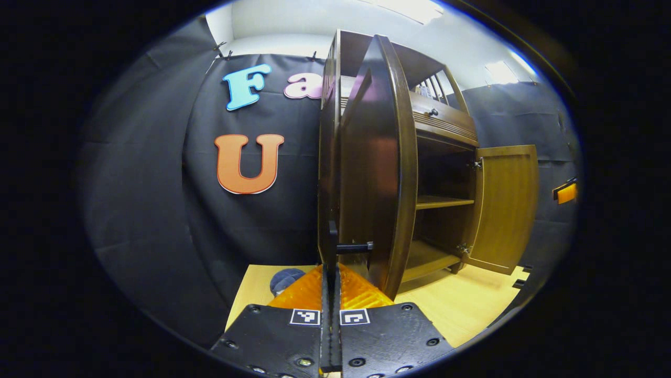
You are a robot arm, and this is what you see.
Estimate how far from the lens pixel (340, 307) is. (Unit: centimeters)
about 7.1 cm
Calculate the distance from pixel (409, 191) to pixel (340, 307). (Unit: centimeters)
about 10.1 cm
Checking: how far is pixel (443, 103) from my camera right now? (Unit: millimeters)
about 574 mm
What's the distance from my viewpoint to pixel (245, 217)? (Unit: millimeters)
about 650 mm
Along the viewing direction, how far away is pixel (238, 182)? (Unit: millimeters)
about 629 mm
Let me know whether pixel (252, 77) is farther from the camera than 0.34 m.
yes
